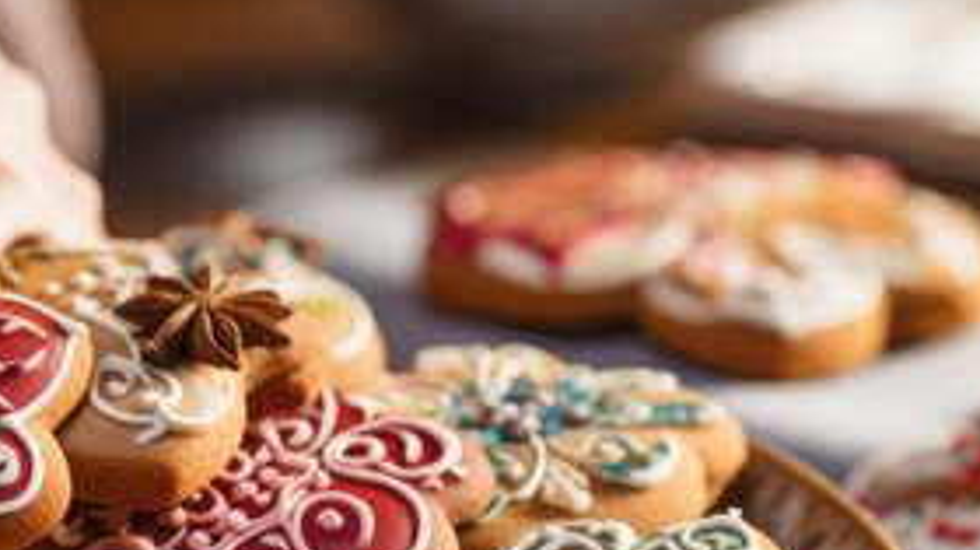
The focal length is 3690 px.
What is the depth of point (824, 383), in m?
0.86
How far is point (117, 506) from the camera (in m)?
0.65
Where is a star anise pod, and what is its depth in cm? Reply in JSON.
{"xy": [204, 317], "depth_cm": 65.3}
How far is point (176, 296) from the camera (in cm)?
65.9
